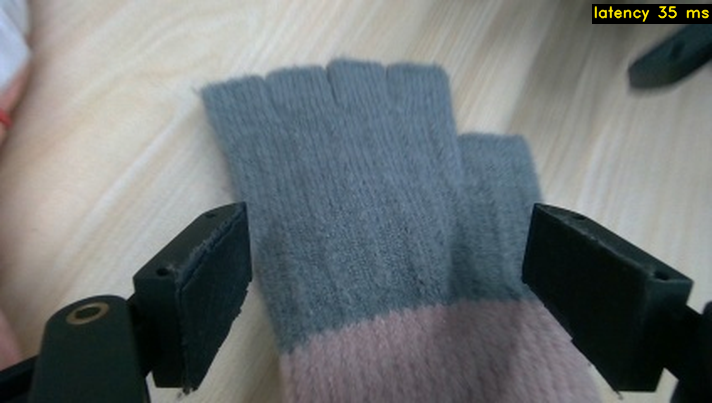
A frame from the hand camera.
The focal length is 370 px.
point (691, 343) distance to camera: 2.4 inches
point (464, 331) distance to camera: 4.5 inches
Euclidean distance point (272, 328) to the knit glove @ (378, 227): 1.8 inches
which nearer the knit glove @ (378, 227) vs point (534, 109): The knit glove @ (378, 227)
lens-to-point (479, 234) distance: 5.2 inches
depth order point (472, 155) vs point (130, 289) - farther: Point (472, 155)
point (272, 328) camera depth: 4.3 inches
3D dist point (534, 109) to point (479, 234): 3.1 inches
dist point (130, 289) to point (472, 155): 5.4 inches
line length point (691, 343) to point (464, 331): 2.3 inches
